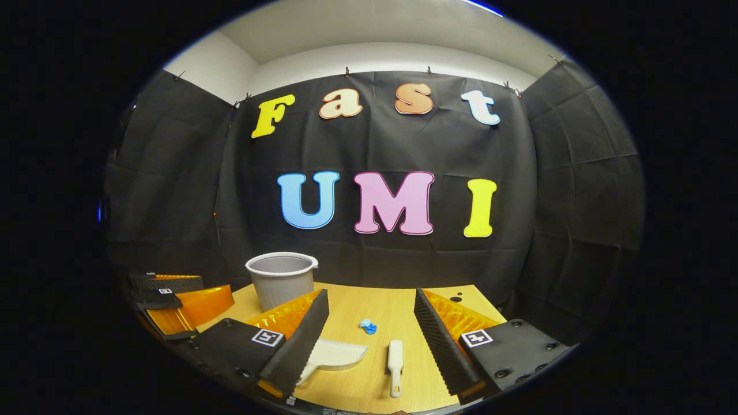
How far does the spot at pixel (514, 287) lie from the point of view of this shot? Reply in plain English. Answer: About 737 mm from the camera.
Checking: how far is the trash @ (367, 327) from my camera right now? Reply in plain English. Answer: I'd estimate 469 mm.
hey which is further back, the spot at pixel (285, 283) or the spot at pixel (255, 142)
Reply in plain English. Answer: The spot at pixel (255, 142) lies farther out.
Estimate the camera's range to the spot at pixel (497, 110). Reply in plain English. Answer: Depth: 721 mm.
